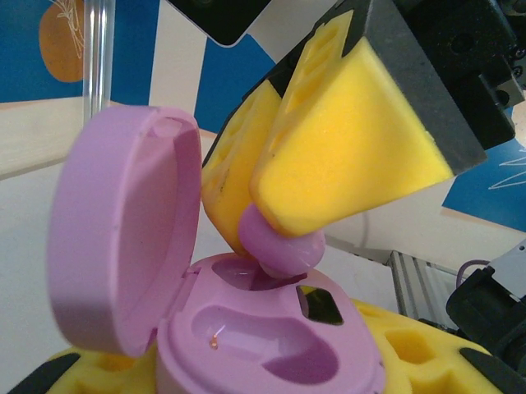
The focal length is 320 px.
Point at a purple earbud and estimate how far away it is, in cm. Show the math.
Pixel: (279, 246)
Edge pixels: (238, 231), (319, 261)
Span in the image = √((319 - 238)² + (261 - 231)²) = 86 px
Actual span ≈ 1.9 cm
Distance from the camera = focal length · actual span / span in the image = 320 · 1.9 / 86 = 7.1 cm
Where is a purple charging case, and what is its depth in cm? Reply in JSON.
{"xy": [271, 349], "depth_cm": 6.0}
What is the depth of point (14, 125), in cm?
58.0
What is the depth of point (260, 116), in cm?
9.9
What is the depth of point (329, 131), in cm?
6.2
